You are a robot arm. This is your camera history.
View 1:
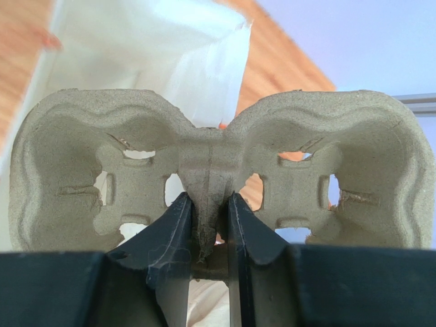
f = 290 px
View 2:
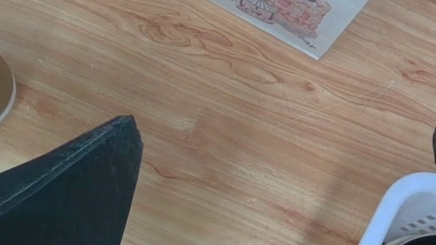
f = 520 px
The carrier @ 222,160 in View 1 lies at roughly 13.0 centimeters from the camera.
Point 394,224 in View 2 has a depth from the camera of 37.3 centimeters.
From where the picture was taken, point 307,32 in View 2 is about 43.0 centimeters away.
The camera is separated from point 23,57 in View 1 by 36.2 centimeters.
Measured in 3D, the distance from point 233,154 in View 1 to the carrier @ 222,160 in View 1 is 0.6 centimeters.
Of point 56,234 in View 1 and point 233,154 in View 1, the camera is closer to point 233,154 in View 1.
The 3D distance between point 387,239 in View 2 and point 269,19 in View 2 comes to 20.6 centimeters.
